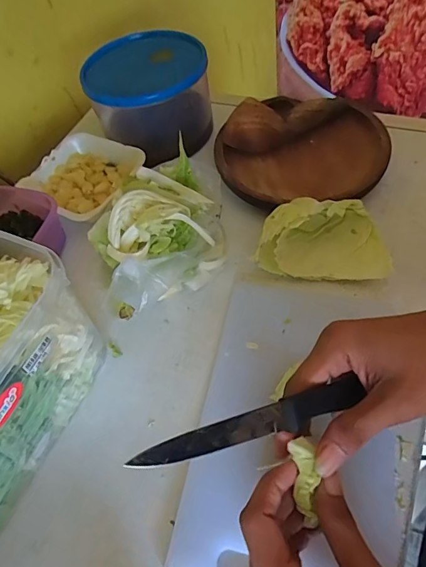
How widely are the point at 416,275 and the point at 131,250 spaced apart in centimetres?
27.0

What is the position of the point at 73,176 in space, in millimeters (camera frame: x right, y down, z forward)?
(-172, -133, 512)

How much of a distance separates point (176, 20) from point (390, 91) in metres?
0.80

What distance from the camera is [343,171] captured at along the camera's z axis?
0.46m

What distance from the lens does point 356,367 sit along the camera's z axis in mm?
255

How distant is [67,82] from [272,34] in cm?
97.1

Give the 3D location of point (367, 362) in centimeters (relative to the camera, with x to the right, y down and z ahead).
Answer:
(9.3, 4.7, 25.0)

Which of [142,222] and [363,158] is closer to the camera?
[142,222]

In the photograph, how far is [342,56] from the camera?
1.38 meters

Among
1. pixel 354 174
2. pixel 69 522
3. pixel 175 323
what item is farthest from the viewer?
pixel 354 174

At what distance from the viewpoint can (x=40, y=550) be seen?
0.994 feet

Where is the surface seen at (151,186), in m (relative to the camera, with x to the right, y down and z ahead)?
(-0.059, -0.093, 0.394)

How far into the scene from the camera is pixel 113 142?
0.51 m

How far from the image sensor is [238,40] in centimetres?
119.2

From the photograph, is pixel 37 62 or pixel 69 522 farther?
pixel 37 62

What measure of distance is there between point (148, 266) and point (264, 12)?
1266mm

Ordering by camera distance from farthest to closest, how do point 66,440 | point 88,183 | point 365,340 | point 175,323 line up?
point 88,183 > point 175,323 > point 66,440 > point 365,340

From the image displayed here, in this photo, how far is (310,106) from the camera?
473mm

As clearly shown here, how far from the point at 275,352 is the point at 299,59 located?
1414mm

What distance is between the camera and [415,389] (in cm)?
24.2

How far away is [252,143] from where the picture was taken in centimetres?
46.8

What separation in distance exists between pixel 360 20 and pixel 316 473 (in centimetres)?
144.3

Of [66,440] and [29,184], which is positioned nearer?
[66,440]
